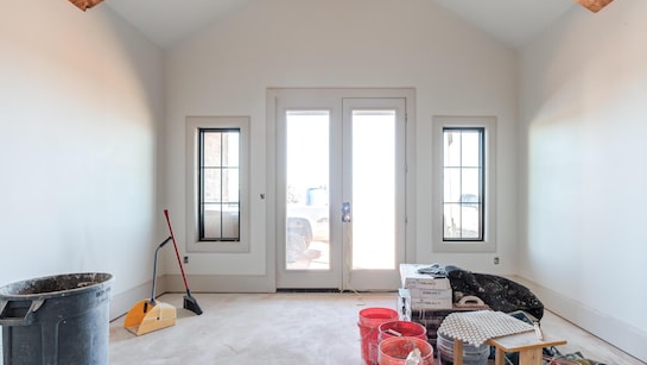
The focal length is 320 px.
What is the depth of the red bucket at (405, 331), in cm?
214.5
